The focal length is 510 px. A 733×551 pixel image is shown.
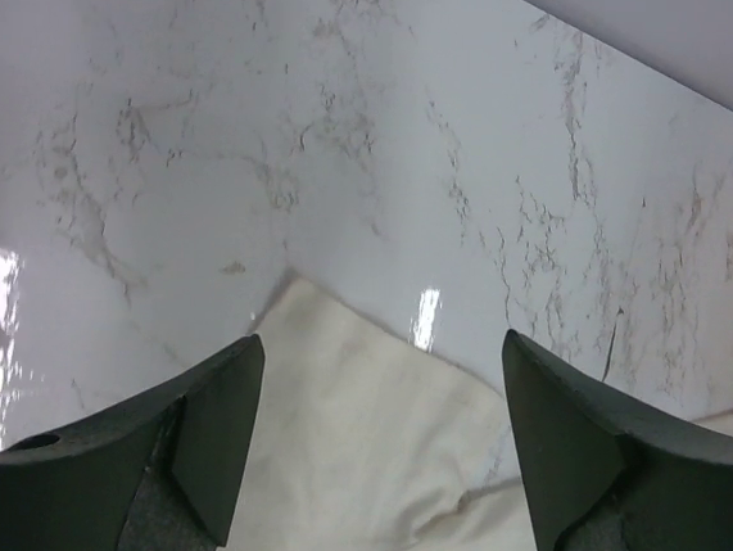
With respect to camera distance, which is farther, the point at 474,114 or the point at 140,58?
the point at 474,114

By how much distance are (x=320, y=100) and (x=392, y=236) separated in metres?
0.079

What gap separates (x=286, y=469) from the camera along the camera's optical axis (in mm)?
271

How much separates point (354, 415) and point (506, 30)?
23.4 cm

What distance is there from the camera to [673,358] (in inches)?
16.85

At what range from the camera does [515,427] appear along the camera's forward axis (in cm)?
13.2

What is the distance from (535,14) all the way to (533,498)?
27.4 cm

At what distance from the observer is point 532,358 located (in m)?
0.117

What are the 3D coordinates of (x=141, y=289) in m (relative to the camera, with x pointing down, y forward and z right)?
(0.006, 0.220, -0.097)

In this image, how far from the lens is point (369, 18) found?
0.799 ft

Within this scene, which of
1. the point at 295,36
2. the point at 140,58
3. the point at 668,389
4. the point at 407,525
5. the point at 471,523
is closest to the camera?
the point at 140,58

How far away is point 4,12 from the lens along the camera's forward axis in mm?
182

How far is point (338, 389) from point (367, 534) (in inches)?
4.02

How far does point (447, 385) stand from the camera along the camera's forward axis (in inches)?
12.26

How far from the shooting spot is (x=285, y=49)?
229mm

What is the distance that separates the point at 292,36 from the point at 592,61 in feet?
0.659

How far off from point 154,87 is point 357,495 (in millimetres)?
239

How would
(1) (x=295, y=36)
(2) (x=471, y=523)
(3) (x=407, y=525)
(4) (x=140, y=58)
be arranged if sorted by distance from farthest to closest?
(2) (x=471, y=523), (3) (x=407, y=525), (1) (x=295, y=36), (4) (x=140, y=58)

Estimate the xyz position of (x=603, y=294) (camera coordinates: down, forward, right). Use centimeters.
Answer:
(1.4, 36.6, 17.7)

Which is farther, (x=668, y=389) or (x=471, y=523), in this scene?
(x=668, y=389)

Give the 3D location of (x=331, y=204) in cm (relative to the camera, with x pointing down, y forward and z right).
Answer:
(-3.5, 25.3, -1.7)

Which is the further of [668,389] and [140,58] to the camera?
[668,389]

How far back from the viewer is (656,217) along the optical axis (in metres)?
0.378
